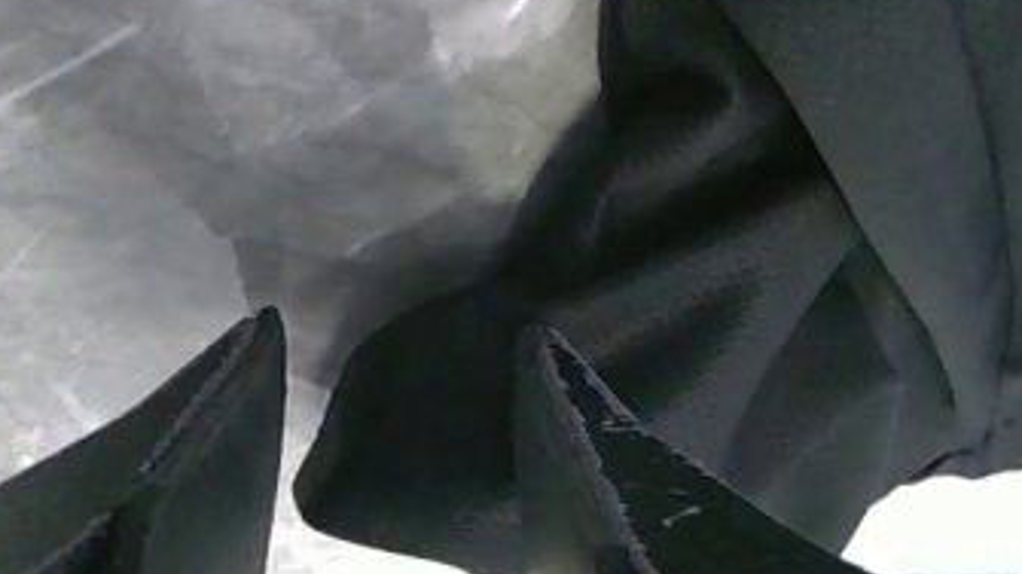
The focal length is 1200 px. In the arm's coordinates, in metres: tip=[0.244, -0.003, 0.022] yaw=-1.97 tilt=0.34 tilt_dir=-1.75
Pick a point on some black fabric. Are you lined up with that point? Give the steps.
Black fabric: pixel (1002, 145)
Going straight down, the gripper lands at: (359, 249)
Gap right in the picture ≈ 0.074 m
Gap up in the picture ≈ 0.020 m
Picture right, in the arm's axes = (cos(yaw), sin(yaw)) = (cos(-1.97), sin(-1.97)) = (-0.389, -0.921)
Picture up, in the arm's axes = (-sin(yaw), cos(yaw)) = (0.921, -0.389)
Move = gap right × picture right + gap up × picture up = 0.074 × (-0.389, -0.921) + 0.020 × (0.921, -0.389) = (-0.010, -0.076) m
Target = tip + move = (0.244, -0.003) + (-0.010, -0.076) = (0.234, -0.079) m
Distance to move = √((-0.010)² + (-0.076)²) = 0.077 m
Lined up (within 0.02 m)? 0.077 ≥ 0.02, so no
